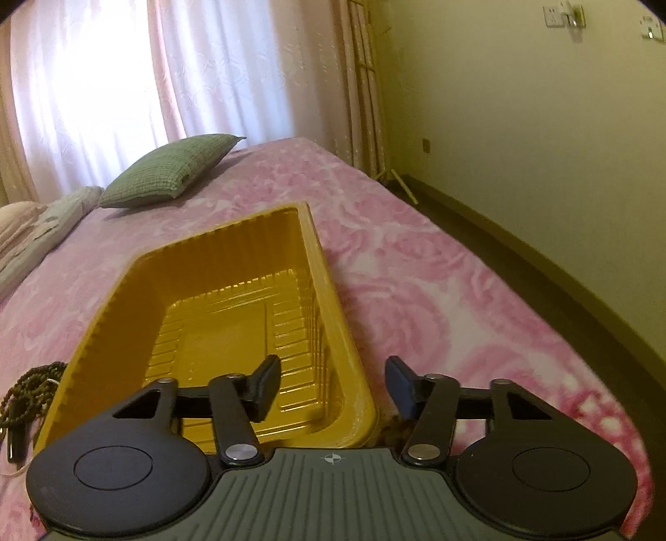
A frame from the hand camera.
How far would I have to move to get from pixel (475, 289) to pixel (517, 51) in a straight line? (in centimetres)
120.2 cm
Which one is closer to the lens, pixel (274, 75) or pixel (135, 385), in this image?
Pixel (135, 385)
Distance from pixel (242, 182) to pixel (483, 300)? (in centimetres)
67.4 cm
